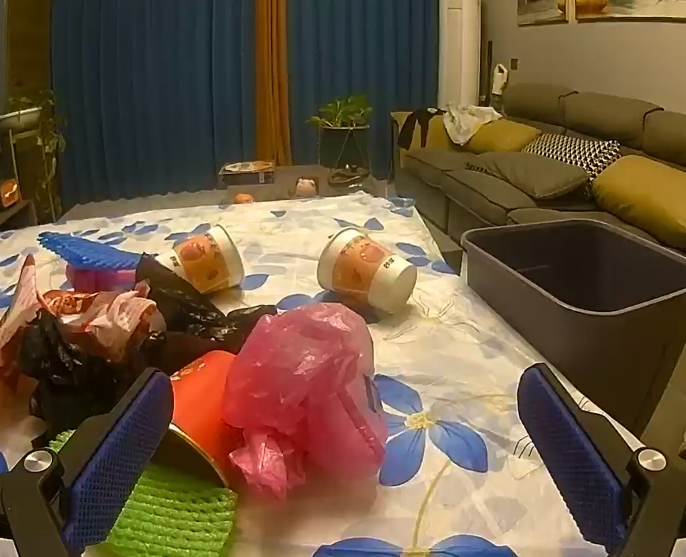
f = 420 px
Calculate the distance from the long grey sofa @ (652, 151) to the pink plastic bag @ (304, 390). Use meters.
Close to 2.132 m.

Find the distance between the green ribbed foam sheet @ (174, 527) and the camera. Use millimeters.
It's about 179 mm away.

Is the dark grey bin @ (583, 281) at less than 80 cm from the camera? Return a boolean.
True

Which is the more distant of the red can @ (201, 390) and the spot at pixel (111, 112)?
The spot at pixel (111, 112) lies farther out.

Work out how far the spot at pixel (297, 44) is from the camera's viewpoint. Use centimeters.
That's 297.8 cm.

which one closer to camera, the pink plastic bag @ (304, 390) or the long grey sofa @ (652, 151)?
It looks like the pink plastic bag is nearer.

